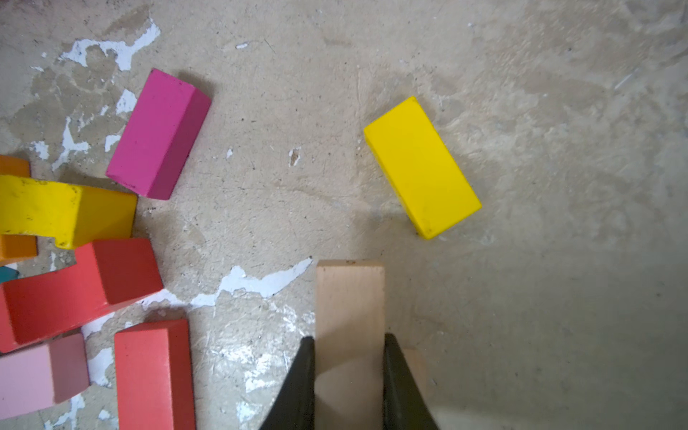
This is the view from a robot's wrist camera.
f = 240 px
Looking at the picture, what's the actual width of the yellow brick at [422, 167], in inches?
about 1.2 inches
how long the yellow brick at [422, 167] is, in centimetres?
about 5.7 centimetres
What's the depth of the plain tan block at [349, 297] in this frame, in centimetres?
about 8.7 centimetres
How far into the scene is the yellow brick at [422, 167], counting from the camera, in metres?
about 0.111 metres
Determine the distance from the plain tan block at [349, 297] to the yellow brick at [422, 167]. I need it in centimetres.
about 6.3 centimetres
